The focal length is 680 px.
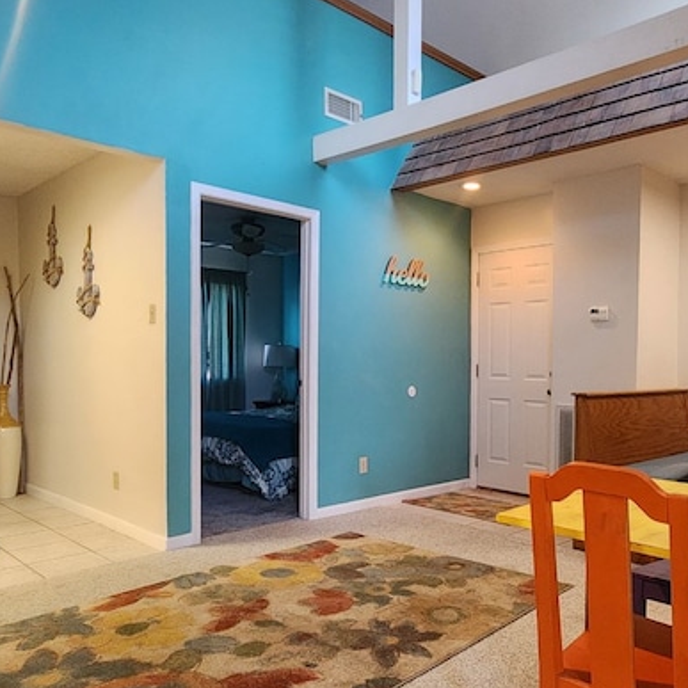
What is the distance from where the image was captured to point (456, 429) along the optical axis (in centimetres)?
612

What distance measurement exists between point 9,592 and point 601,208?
4.53m

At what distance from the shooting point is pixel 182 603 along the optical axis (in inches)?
126

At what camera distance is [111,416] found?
4.91 metres

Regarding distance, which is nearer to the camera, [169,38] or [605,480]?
[605,480]

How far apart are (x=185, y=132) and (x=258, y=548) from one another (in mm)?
2613

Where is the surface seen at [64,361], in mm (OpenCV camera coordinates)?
(-2141, 171, 5574)

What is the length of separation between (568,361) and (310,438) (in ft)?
6.86

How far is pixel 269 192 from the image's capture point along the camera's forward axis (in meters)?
4.89

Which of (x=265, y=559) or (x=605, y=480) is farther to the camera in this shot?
(x=265, y=559)

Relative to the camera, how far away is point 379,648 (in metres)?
2.61

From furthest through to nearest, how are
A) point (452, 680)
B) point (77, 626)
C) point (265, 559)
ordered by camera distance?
point (265, 559), point (77, 626), point (452, 680)

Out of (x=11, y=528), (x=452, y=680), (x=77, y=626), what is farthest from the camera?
(x=11, y=528)

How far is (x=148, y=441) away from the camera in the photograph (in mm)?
4480

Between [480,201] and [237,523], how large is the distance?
136 inches

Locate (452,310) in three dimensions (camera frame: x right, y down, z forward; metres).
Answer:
(1.00, -0.29, 6.14)

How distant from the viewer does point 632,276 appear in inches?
190

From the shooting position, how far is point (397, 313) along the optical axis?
5678mm

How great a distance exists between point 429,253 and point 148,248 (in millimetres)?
2456

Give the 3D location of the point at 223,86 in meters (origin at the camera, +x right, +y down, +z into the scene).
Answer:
(-0.75, -1.63, 4.70)

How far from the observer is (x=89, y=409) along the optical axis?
5.19 meters

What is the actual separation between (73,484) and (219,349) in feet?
14.7

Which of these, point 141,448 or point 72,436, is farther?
point 72,436
